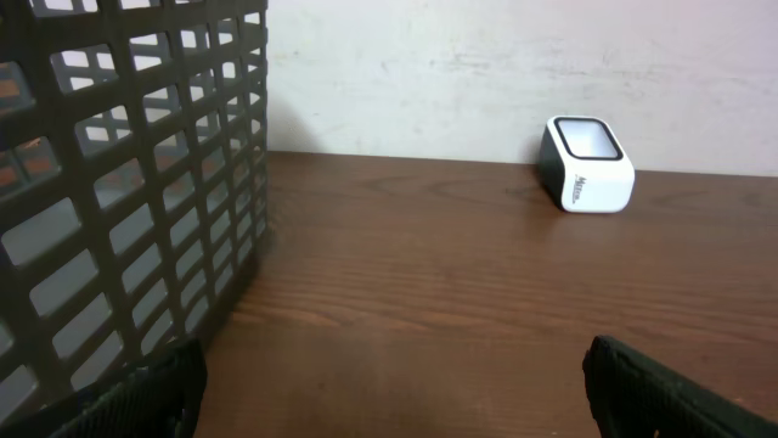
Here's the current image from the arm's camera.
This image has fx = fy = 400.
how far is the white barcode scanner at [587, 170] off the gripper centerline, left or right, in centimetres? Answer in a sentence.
Taken left-right from the claw, the white barcode scanner at [587, 170] is located 23.0 cm to the right.
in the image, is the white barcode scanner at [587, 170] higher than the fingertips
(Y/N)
Y.
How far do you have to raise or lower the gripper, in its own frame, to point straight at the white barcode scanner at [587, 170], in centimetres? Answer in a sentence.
The gripper's vertical error to the white barcode scanner at [587, 170], expressed in its own frame, is 8.0 cm down.
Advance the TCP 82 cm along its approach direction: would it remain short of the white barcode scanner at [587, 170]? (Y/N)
N
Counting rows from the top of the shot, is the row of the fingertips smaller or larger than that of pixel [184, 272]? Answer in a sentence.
The row number is larger for the fingertips.
